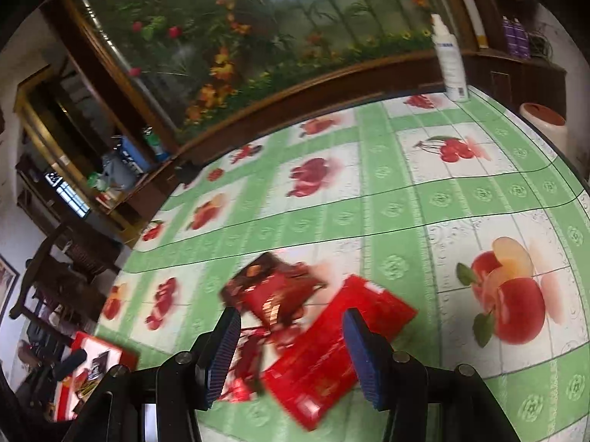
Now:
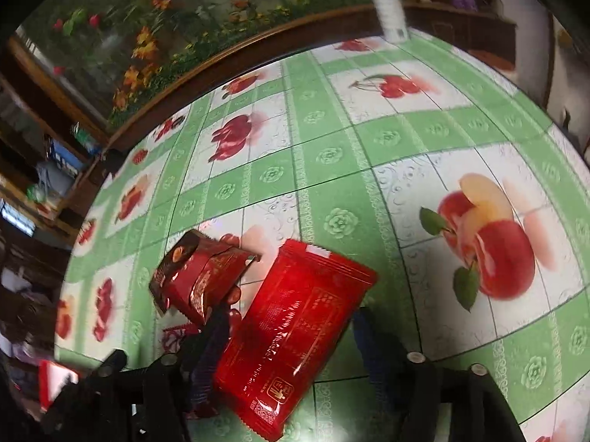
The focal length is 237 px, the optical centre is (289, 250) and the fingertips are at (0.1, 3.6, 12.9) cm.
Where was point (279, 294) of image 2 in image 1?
[338, 316]
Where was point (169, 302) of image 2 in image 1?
[241, 308]
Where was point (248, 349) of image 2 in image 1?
[305, 355]
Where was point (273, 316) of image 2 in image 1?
[330, 332]
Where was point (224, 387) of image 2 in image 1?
[276, 384]
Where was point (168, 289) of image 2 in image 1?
[243, 297]
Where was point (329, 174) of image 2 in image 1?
[390, 225]
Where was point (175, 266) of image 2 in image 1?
[250, 280]
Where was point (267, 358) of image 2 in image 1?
[319, 364]
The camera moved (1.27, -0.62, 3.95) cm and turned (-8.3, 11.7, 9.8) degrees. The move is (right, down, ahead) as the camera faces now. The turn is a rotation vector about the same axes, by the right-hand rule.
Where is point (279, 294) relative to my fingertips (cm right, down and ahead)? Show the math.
Match in image 1: (338, 316)
Lens distortion: too large to triangulate
Estimated depth: about 13.2 cm
Right of the camera = (x - centre x) * depth / focal length = (279 - 289) * 13.2 / 237 = -0.6 cm
Down from the camera = (y - centre y) * depth / focal length = (294 - 250) * 13.2 / 237 = 2.5 cm
Offset = (right, down, depth) - fingertips = (-0.6, 2.5, 13.2) - (0.1, 3.6, 12.9) = (-0.7, -1.1, 0.3) cm
Between the fingers? maybe
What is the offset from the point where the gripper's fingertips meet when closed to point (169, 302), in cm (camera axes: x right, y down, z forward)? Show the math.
Match in image 1: (241, 308)
Lens distortion: too large to triangulate
Estimated depth: about 16.7 cm
Right of the camera: about -9.5 cm
Down from the camera: about 4.1 cm
Offset = (right, down, depth) - fingertips = (-9.5, 4.1, 16.7) - (0.1, 3.6, 12.9) = (-9.6, 0.5, 3.8) cm
Between the fingers? no
